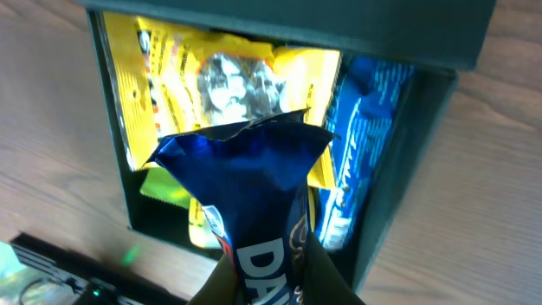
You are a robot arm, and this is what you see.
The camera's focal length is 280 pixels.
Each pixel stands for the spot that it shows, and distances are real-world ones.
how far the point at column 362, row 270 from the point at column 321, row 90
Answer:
12.5 centimetres
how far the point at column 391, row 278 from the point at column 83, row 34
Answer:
38.6 centimetres
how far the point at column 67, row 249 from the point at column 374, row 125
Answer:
55.1 centimetres
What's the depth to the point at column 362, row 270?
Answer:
19.2 centimetres
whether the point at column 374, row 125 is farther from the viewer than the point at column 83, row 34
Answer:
no
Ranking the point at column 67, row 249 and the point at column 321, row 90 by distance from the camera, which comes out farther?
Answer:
the point at column 67, row 249
